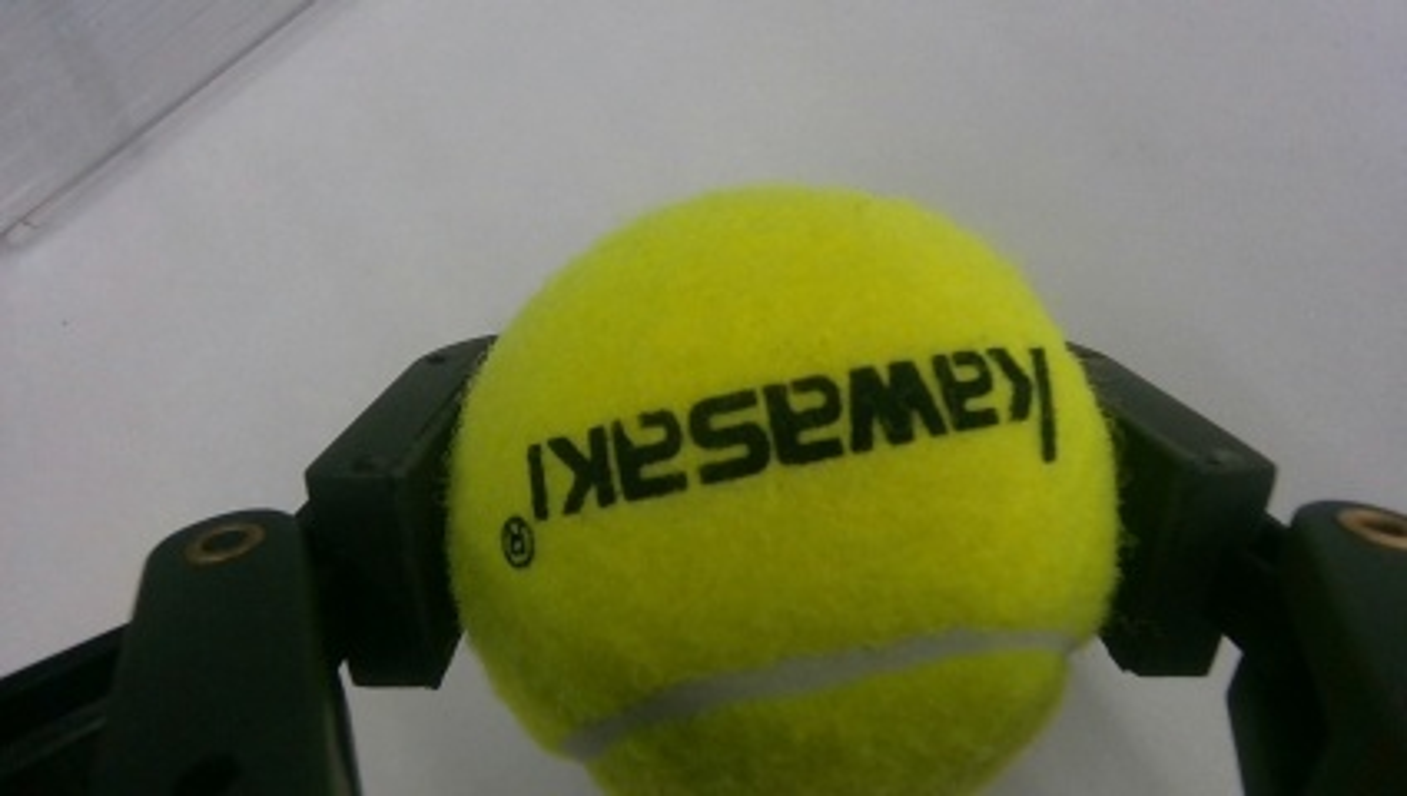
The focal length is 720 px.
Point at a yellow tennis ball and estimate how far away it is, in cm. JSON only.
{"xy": [784, 522], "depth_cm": 5.9}
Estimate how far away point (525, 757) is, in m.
0.14
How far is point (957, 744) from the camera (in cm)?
6.0
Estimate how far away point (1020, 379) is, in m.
0.06
